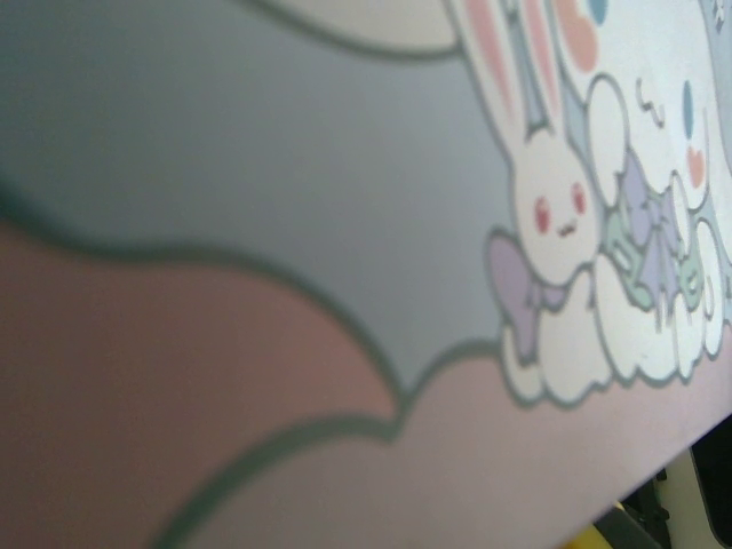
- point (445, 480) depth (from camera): 5.8 cm
